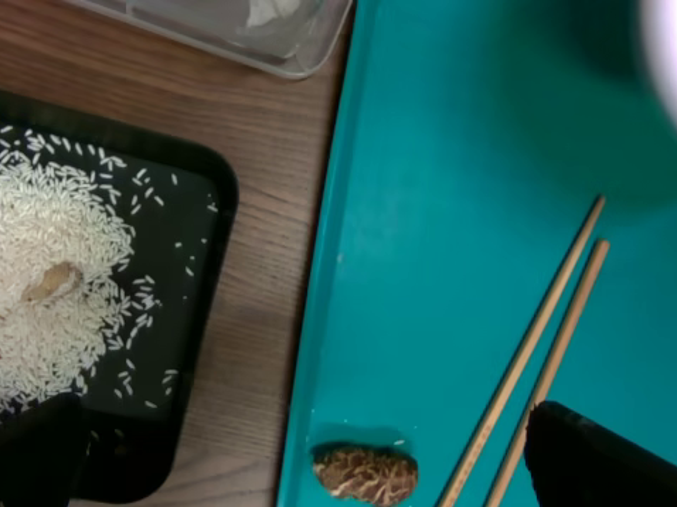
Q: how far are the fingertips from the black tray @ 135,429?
208mm
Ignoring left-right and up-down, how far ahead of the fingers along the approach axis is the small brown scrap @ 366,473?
110mm
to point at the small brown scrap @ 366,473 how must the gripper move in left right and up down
right: 33mm; down: 155mm
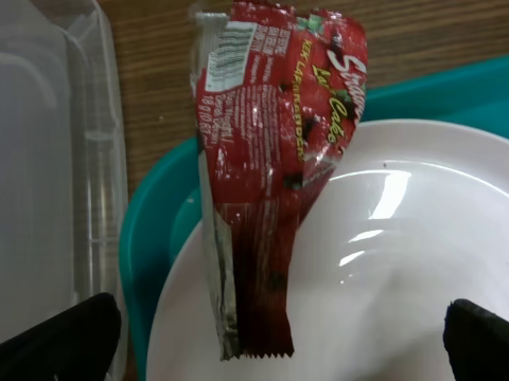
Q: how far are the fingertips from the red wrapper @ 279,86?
74mm
